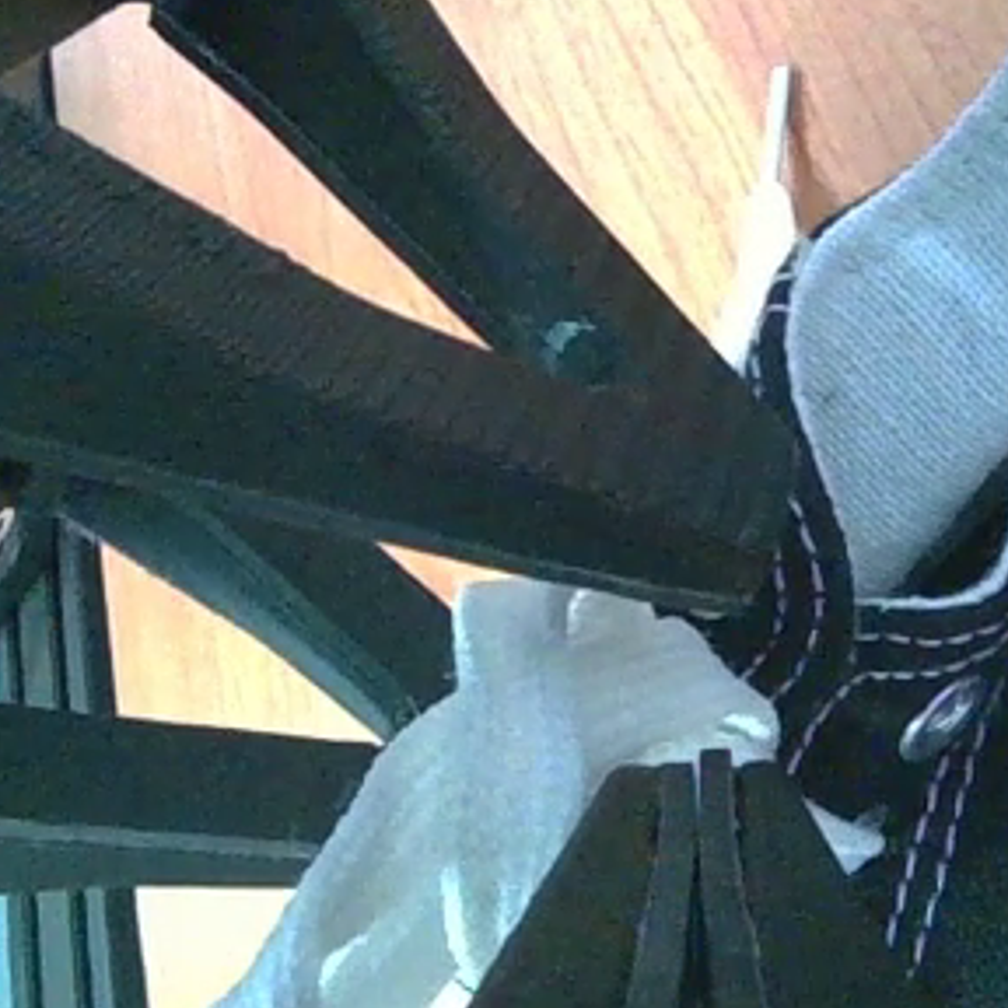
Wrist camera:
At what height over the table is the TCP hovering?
The tool tip's height over the table is 66 millimetres.
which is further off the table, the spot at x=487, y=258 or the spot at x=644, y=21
The one that's higher is the spot at x=487, y=258.
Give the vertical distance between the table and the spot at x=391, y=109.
Relative to the table, the height of the spot at x=391, y=109 is 88 millimetres.
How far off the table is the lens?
The camera is 137 millimetres above the table.
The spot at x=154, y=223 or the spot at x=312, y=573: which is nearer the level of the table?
The one that's lower is the spot at x=312, y=573.
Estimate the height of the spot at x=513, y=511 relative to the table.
The spot at x=513, y=511 is 86 millimetres above the table.
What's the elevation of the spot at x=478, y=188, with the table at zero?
Measured up from the table, the spot at x=478, y=188 is at 83 millimetres.
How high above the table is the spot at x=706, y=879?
Measured up from the table, the spot at x=706, y=879 is at 80 millimetres.
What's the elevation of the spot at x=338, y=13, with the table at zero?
Relative to the table, the height of the spot at x=338, y=13 is 92 millimetres.
